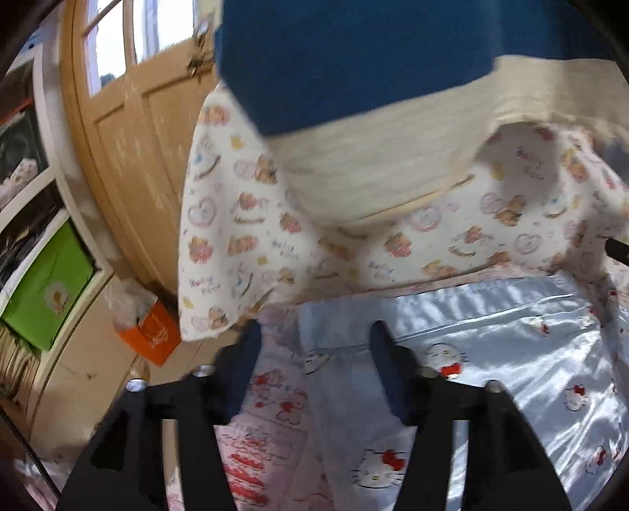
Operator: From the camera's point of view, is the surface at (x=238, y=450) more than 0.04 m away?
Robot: Yes.
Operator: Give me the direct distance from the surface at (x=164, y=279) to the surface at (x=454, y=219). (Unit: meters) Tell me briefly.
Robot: Around 1.046 m, point to point.
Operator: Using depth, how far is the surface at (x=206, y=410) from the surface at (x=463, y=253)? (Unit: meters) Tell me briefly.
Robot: ~0.256 m
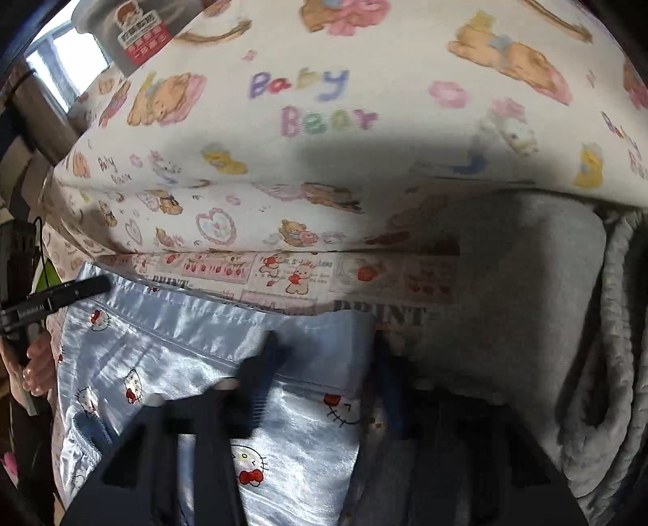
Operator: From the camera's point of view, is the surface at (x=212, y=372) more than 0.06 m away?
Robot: Yes.
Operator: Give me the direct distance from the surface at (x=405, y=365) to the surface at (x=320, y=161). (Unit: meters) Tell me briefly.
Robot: Around 0.080 m, point to point.
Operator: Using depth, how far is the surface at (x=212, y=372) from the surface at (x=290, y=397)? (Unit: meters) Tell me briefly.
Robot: ~0.052 m
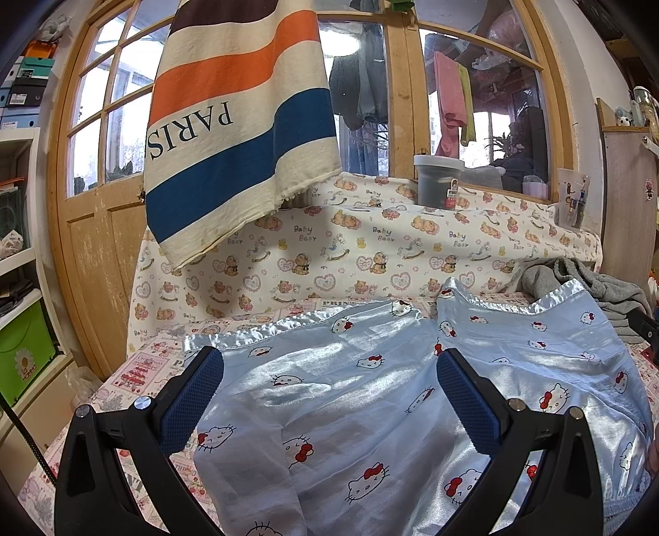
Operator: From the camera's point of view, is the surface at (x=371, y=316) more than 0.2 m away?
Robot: Yes.
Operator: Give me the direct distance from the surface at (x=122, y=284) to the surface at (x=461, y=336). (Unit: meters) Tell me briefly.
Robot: Around 0.942 m, point to point.
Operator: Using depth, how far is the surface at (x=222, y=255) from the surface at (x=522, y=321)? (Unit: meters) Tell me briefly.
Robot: ~0.519 m
